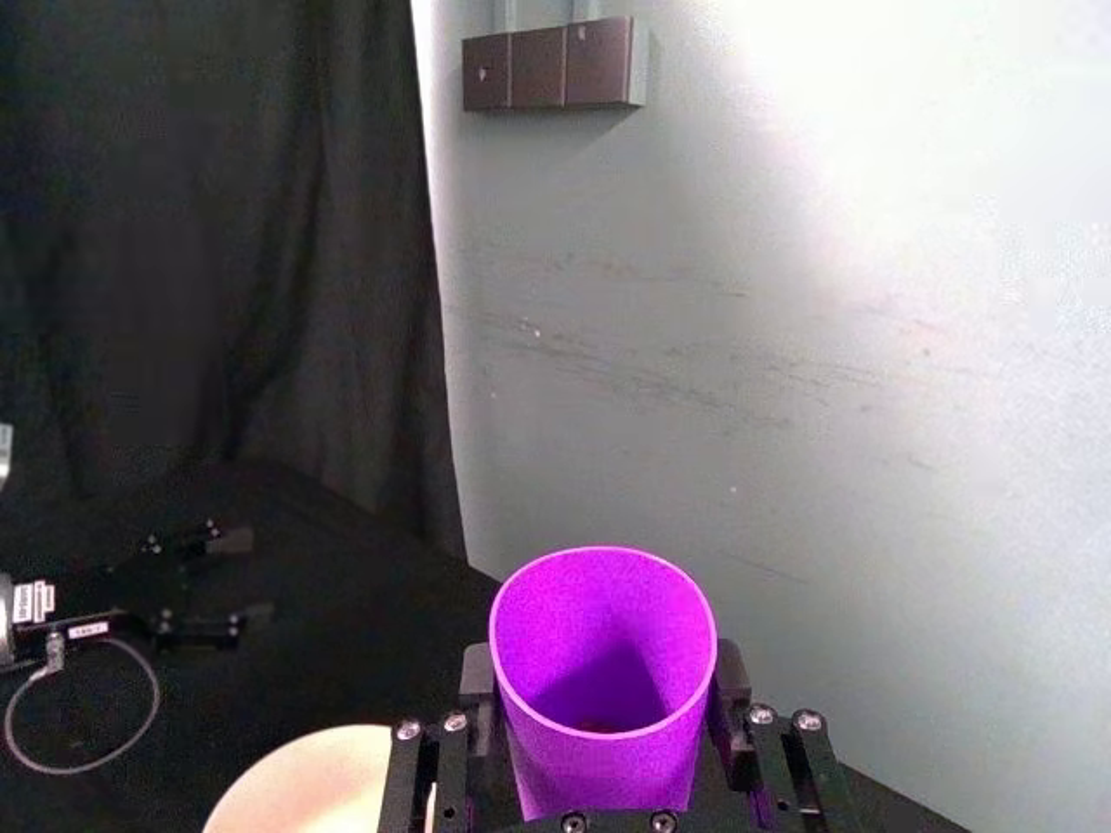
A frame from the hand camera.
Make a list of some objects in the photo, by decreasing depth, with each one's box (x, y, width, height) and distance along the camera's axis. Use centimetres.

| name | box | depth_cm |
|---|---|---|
| brown wall switch | [462, 33, 48, 78] | 86.5 |
| black curtain | [0, 0, 463, 557] | 84.9 |
| brown wall switch | [510, 26, 58, 83] | 81.4 |
| brown wall switch | [566, 17, 82, 91] | 75.7 |
| beige bowl | [203, 725, 188, 108] | 40.8 |

